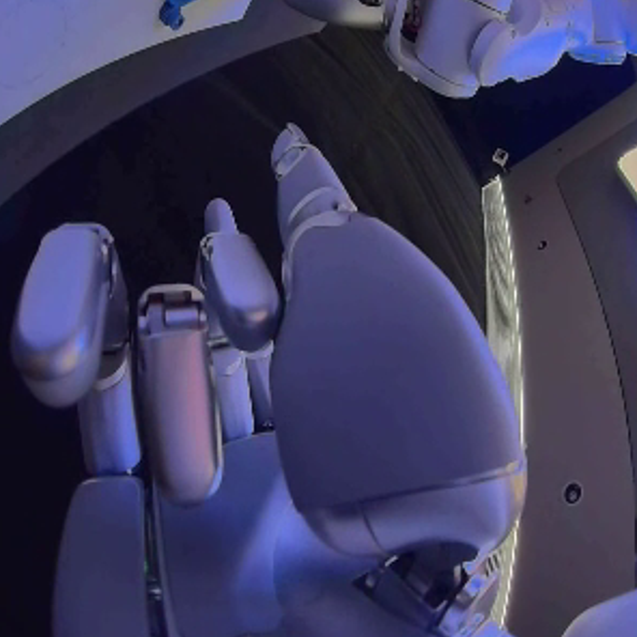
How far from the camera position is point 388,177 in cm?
125.7

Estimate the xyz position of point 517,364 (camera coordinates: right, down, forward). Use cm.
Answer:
(112.8, 24.6, 144.9)

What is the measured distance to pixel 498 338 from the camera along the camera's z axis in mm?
1633

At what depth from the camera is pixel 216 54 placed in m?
0.354

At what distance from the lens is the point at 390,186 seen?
1.248 metres

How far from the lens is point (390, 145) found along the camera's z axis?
53.49 inches

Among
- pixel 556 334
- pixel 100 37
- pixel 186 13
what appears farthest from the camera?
pixel 556 334

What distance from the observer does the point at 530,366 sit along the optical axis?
137.7cm

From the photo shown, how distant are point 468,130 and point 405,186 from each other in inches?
63.56

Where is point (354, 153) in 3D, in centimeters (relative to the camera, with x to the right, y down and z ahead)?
(14.9, -52.8, 108.7)

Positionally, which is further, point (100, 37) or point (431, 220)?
point (431, 220)

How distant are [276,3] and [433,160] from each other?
67.51 inches

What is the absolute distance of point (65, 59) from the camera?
0.138 metres

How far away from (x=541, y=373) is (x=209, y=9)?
5.865 feet

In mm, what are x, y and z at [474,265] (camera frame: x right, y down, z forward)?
(1089, -263, 1852)

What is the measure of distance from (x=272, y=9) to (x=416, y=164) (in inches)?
53.80

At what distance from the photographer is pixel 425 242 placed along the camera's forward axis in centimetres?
137.7

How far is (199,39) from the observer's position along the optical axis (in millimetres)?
289

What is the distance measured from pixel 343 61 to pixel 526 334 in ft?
5.287

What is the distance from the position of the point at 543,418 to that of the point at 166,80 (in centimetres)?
172.8

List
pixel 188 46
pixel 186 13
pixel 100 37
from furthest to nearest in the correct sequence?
pixel 188 46
pixel 186 13
pixel 100 37

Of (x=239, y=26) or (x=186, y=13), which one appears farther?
(x=239, y=26)

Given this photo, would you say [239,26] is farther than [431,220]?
No
